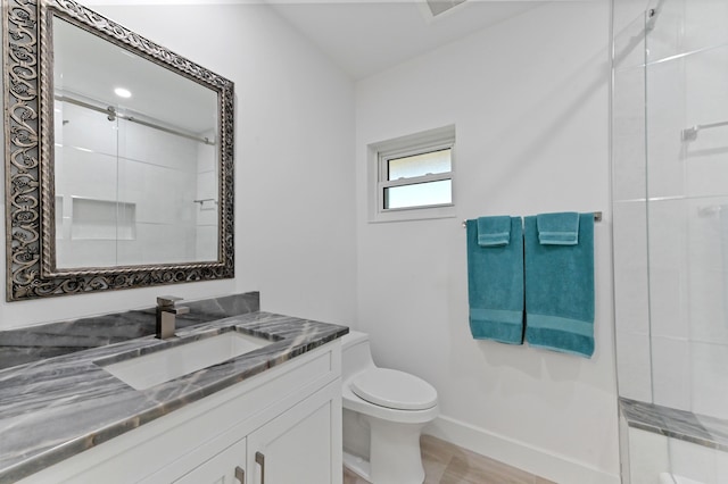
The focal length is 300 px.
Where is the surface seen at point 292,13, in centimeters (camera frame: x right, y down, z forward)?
(-38, -123, 160)

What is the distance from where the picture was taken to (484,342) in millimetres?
1701

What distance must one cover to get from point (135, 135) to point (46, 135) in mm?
252

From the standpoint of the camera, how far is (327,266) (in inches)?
75.3

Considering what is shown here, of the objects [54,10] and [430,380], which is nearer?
[54,10]

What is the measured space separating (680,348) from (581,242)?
53 cm

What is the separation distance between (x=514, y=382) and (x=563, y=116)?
1.42 m

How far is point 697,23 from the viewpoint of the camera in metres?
1.11

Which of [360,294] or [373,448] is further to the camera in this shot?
[360,294]

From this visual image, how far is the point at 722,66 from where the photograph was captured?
105cm

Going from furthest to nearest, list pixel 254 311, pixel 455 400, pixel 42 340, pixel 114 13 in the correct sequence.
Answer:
pixel 455 400 → pixel 254 311 → pixel 114 13 → pixel 42 340

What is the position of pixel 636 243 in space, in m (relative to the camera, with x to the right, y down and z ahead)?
(1.20, 0.01, 1.31)

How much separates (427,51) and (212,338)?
6.63 feet

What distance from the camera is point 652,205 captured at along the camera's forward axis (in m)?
1.25

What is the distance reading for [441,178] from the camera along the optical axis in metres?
1.98

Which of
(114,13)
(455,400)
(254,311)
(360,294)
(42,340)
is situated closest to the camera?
(42,340)

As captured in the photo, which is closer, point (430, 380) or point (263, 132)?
point (263, 132)

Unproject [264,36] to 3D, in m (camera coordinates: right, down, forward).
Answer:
(-0.51, -1.06, 1.53)

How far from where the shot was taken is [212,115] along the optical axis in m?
1.30

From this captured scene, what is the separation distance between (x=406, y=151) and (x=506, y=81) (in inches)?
29.3

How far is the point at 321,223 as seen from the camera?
1877 mm

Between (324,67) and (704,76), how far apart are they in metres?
1.80

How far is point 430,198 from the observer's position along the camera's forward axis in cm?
203
